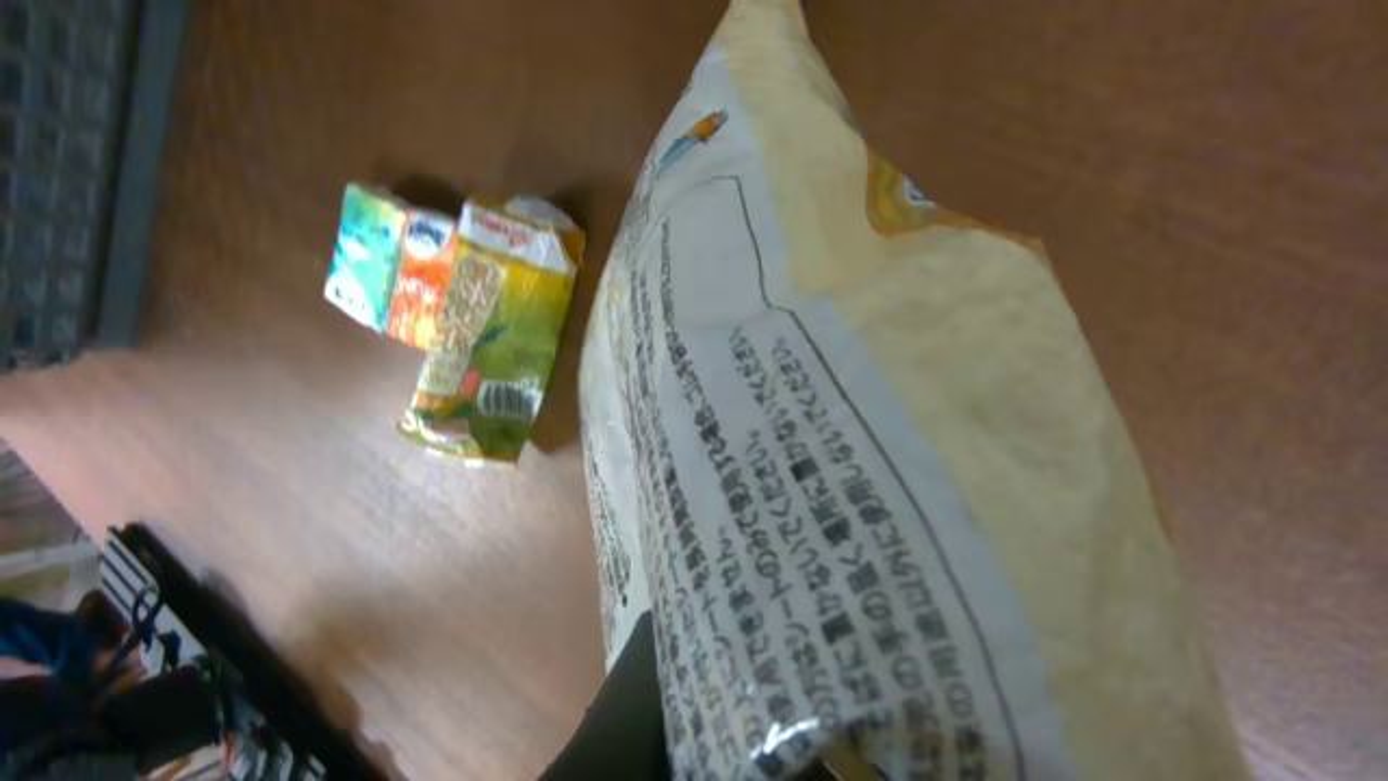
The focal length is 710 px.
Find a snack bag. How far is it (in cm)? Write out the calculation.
Pixel: (480, 391)
Edge pixels: (458, 454), (533, 200)
Span in pixels = sqrt((533 - 458)^2 + (454 - 200)^2) = 265 px
Real span: about 13.0 cm
Depth = focal length * real span / span in pixels = 710 * 13.0 / 265 = 34.8 cm
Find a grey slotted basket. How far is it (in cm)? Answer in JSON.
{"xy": [90, 50], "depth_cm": 49.7}
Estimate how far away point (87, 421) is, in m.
0.656
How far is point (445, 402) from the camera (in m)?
0.340
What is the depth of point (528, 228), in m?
0.333
